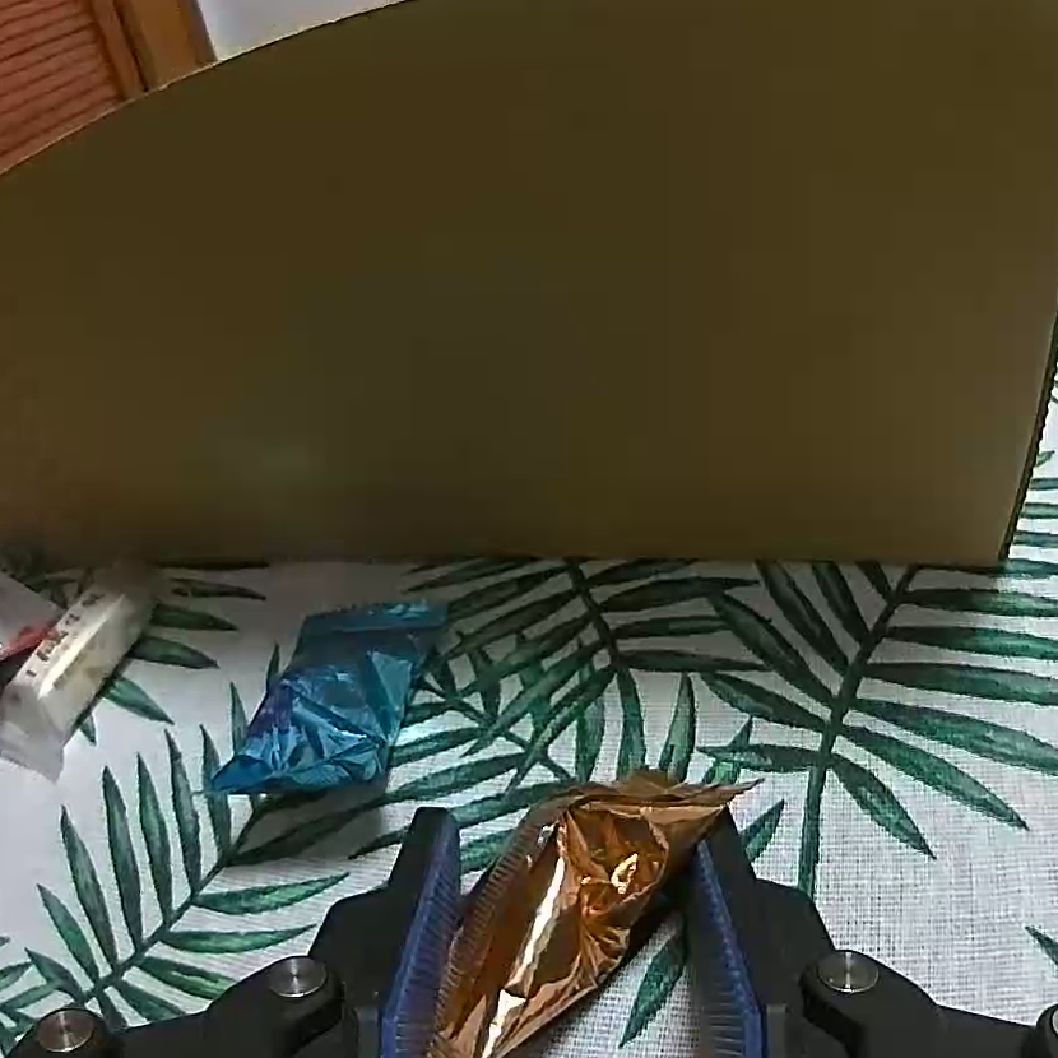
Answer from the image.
Which is it in the photo: is the copper foil packet to the left or to the right of the blue wrapper?

right

Does the blue wrapper measure more than 1 cm in width?

yes

Getting the blue wrapper to the cardboard box near x=697, y=251 means moving it which way on screen, right or left?

right

Is the cardboard box near x=697, y=251 down or up from the blue wrapper as it appears in the image?

up

